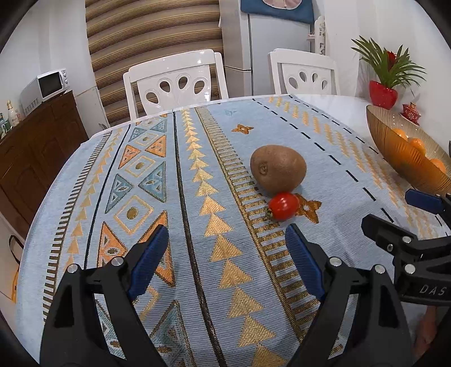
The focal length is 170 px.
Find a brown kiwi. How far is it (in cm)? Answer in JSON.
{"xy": [278, 167], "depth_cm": 16.3}
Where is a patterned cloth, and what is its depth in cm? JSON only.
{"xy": [226, 298], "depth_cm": 11.5}
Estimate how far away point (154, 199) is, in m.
0.203
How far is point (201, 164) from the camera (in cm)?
24.8
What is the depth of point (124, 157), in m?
0.288
